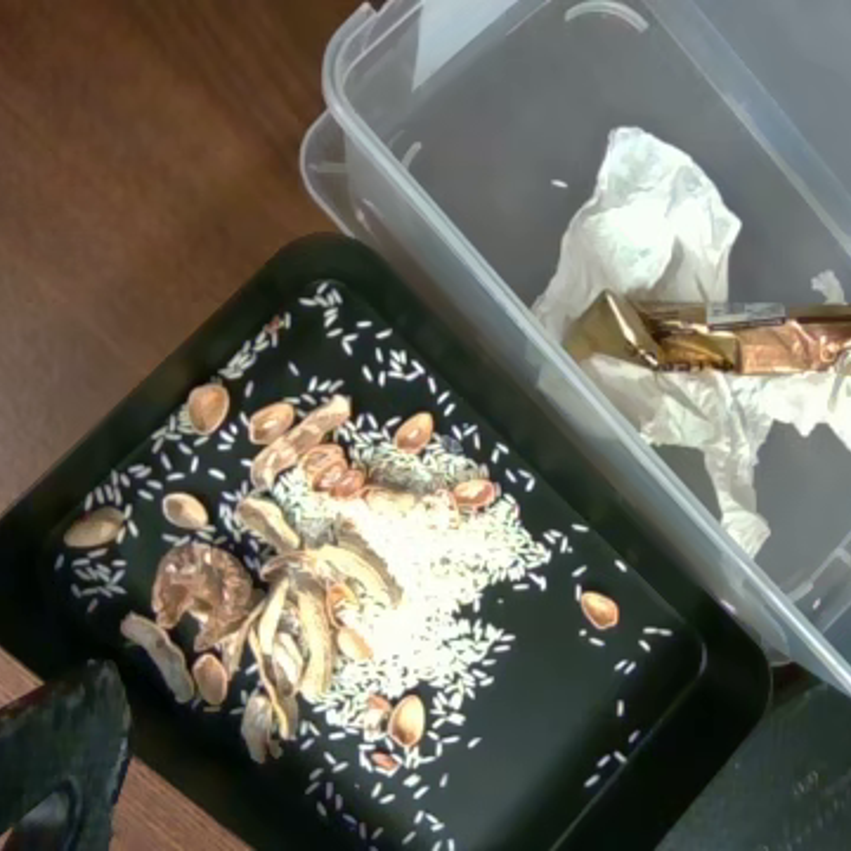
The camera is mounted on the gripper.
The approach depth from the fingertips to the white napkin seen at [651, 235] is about 26.3cm.
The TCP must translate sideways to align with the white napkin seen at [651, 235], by 6.2cm to the right.
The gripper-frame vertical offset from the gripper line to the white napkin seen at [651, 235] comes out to 0.1cm up.
